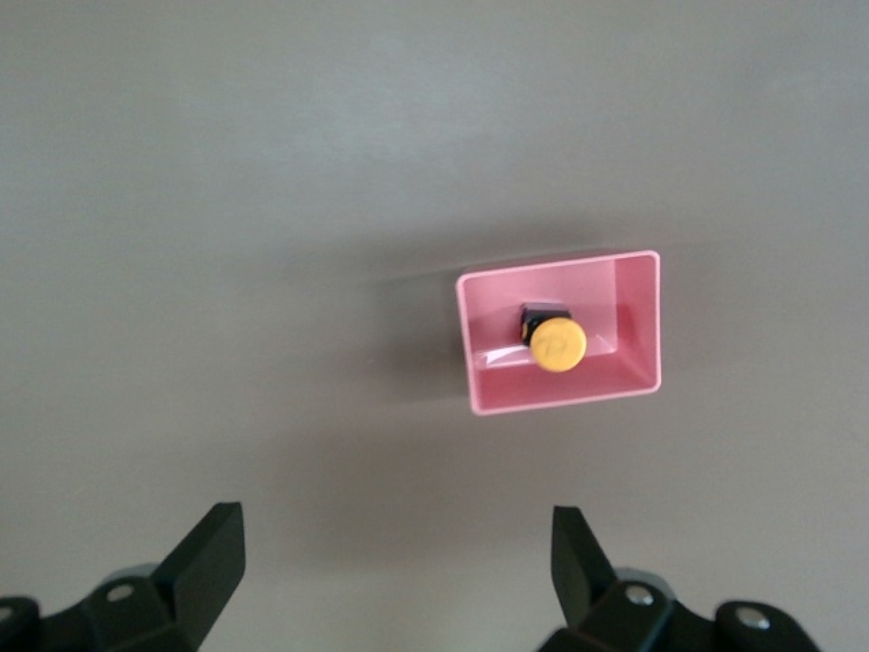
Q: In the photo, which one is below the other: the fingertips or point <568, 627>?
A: point <568, 627>
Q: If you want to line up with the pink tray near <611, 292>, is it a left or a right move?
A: right
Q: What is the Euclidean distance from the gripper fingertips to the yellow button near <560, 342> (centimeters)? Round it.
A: 23
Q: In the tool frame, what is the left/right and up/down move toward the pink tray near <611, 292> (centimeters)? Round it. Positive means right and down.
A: [16, -6]
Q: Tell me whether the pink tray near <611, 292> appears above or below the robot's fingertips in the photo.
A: above
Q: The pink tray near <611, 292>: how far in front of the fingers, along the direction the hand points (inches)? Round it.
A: 11
